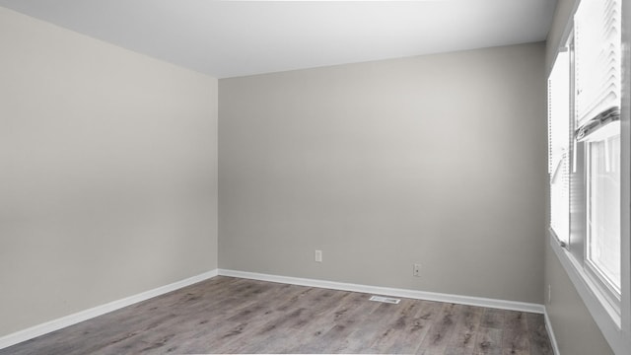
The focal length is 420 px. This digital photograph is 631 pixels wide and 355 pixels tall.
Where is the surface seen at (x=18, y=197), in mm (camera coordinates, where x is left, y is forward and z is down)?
(2254, 3213, 153)

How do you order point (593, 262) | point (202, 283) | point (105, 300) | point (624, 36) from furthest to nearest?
point (202, 283) → point (105, 300) → point (593, 262) → point (624, 36)

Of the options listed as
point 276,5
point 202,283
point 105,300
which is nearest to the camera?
point 276,5

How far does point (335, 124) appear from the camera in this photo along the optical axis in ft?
15.4

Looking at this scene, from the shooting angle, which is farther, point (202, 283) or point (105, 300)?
point (202, 283)

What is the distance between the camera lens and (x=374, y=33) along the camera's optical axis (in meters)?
3.63

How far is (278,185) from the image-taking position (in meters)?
5.00

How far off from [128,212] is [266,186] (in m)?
1.57

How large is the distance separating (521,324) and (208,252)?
11.4ft

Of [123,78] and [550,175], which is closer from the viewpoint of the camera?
[550,175]

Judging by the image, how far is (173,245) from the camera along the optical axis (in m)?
4.67

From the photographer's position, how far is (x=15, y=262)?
10.5 ft

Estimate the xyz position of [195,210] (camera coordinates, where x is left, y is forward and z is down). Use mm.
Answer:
(1418, 5016, 391)

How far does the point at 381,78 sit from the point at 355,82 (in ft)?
0.94

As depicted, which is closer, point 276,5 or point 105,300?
point 276,5

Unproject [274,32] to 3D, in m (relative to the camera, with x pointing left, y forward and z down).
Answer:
(0.35, 3.62, -1.24)

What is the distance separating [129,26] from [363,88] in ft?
7.61

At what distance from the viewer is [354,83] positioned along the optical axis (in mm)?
4586

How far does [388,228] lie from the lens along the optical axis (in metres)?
4.41

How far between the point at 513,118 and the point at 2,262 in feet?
14.3

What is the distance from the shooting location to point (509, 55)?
12.8 ft

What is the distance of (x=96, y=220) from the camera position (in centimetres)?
381

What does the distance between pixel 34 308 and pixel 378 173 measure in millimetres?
3260
